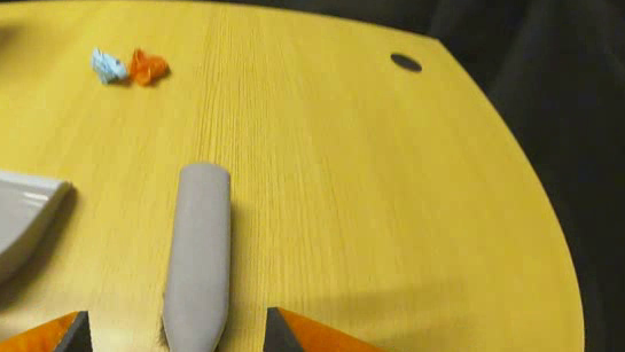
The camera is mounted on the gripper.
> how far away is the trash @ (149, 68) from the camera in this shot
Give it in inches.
15.1 in.
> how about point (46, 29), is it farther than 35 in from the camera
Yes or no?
No.
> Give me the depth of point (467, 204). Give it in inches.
15.3 in.
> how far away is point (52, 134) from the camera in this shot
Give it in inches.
11.3 in.
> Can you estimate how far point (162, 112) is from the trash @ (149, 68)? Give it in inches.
3.3 in.
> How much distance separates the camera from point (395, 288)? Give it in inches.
11.4 in.
